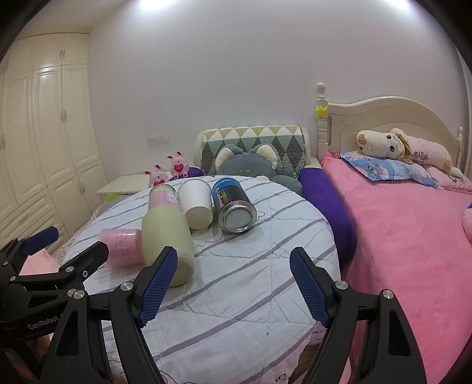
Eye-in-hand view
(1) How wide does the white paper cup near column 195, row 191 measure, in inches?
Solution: About 2.2 inches
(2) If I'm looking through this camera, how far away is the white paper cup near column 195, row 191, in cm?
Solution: About 33.8 centimetres
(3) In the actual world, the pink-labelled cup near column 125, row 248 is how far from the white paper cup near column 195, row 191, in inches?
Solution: About 6.5 inches
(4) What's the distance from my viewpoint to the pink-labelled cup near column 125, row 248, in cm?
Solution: About 22.8 centimetres
